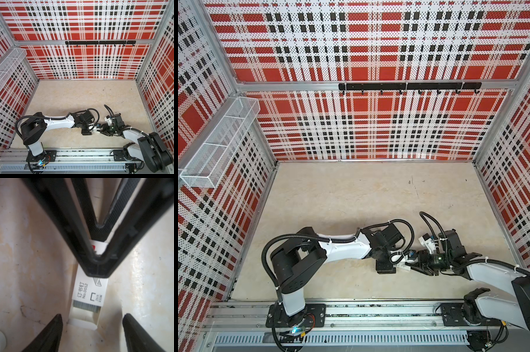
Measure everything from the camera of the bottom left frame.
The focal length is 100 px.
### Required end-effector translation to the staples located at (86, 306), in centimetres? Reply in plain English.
0.6cm to the left, 1.1cm up and 0.7cm forward in the hand's frame.

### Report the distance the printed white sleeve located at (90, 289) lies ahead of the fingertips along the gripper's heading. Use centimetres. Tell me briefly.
I'd say 1.0cm.

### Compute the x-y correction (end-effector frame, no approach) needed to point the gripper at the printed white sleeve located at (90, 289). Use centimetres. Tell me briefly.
Correction is 0.1cm to the left and 2.7cm up.

